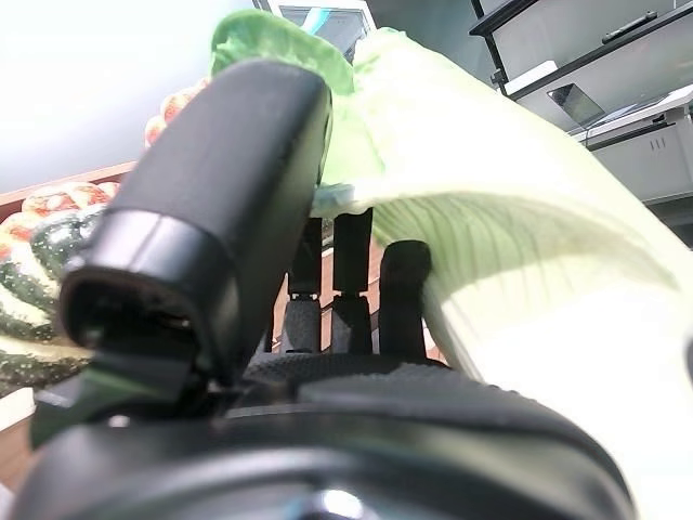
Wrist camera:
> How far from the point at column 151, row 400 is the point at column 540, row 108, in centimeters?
197.6 cm
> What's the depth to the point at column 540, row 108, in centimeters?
154.6 cm
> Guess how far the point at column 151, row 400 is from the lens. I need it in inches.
2.0 in
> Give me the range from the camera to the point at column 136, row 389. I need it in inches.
2.0 in
